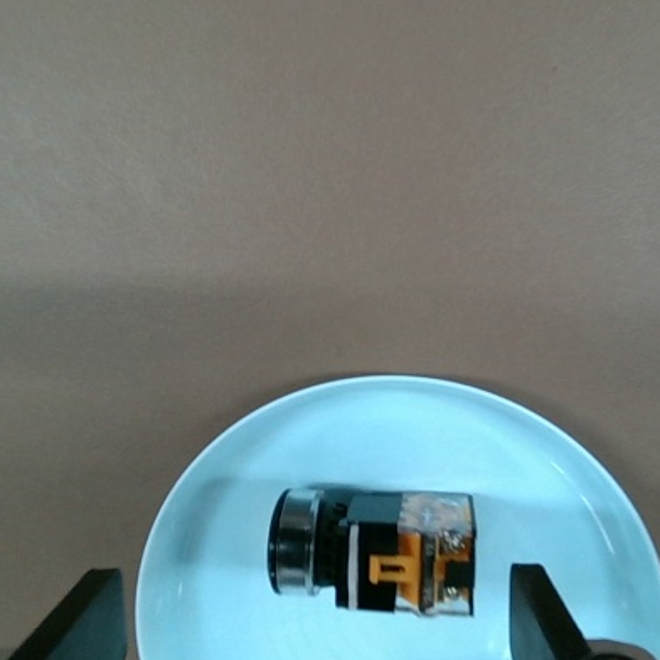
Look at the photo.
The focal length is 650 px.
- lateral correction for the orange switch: right
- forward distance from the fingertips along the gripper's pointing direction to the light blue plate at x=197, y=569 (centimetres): 7.7
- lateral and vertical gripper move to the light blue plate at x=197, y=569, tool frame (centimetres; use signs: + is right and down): -5.1, 3.4
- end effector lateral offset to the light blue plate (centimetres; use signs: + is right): -5.1
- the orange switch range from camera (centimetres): 20.4
